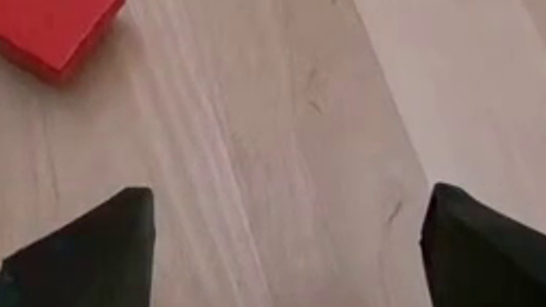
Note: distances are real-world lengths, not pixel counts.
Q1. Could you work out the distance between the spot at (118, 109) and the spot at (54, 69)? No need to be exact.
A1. I'd say 2 cm.

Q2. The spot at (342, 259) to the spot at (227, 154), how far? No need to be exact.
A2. Looks like 4 cm.

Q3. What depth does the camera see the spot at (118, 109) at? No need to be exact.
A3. That's 19 cm.

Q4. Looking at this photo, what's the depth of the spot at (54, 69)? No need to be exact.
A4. 17 cm, roughly.

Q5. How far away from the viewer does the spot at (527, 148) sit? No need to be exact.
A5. Estimated at 19 cm.

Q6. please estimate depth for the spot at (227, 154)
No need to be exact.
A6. Somewhere near 19 cm.

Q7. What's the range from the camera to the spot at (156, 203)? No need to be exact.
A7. Somewhere near 18 cm.

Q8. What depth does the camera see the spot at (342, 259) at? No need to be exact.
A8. It's about 18 cm away.

